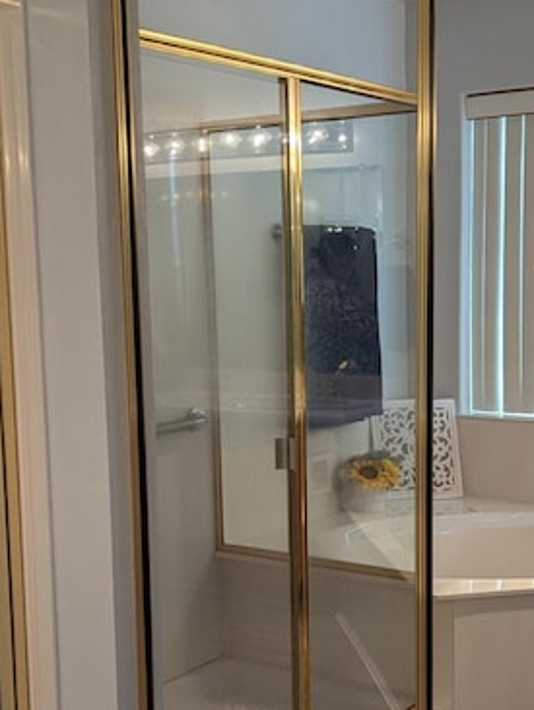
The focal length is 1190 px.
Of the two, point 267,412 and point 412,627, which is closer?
point 412,627

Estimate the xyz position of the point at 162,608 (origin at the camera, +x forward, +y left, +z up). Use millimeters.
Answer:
(2350, 210, -507)

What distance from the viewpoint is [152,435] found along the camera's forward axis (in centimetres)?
224

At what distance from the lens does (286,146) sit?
2453 mm

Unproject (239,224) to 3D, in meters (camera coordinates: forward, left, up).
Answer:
(2.58, 0.06, 0.28)

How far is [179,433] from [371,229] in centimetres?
61

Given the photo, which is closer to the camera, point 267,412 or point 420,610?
point 420,610

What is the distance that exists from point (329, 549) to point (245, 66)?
101 centimetres

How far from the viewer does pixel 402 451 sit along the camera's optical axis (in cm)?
217

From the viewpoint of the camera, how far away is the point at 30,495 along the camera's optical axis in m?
2.23

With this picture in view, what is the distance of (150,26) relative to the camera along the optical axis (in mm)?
2273

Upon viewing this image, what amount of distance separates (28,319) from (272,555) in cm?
83

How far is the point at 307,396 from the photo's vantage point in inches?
102

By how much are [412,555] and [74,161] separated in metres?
0.92

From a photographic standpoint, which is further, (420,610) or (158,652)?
(158,652)

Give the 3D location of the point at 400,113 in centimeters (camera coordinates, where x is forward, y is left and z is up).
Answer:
(199, -22, 39)

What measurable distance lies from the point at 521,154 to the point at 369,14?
0.34m

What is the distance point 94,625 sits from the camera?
2.17 m

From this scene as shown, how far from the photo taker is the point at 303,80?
2.32 m

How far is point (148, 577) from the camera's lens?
2.22 meters

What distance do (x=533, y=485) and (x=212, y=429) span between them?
726 millimetres
